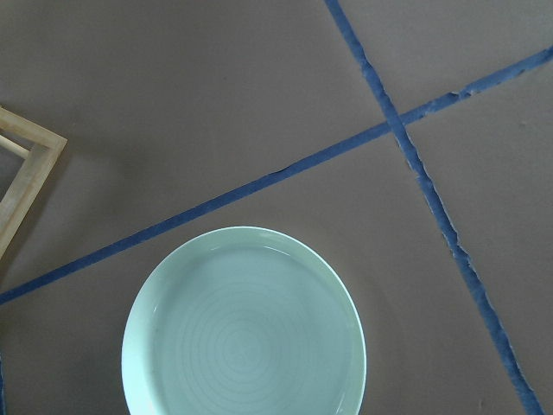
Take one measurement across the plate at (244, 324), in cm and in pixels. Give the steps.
Actual span ≈ 18.6 cm
Opposite edges: (127, 320), (359, 320)
Span in pixels = 359 − 127 = 232 px
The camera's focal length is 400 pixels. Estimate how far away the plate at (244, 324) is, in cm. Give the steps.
Depth = focal length × actual span ÷ span in pixels = 400 × 18.6 ÷ 232 = 32.1 cm
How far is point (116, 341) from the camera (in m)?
0.342
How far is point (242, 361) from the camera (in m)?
0.313
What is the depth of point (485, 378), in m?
0.269
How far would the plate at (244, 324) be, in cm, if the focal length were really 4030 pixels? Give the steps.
Depth = focal length × actual span ÷ span in pixels = 4030 × 18.6 ÷ 232 = 323.1 cm
